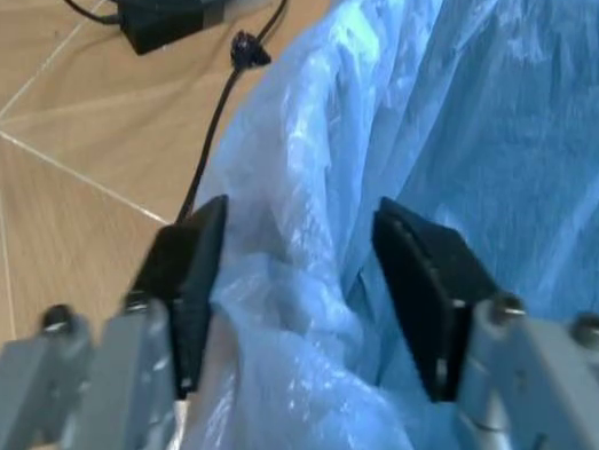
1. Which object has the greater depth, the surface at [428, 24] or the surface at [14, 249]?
the surface at [14, 249]
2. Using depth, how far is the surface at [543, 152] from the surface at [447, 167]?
45 mm
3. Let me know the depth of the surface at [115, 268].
339 mm
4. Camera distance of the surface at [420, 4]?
160 mm
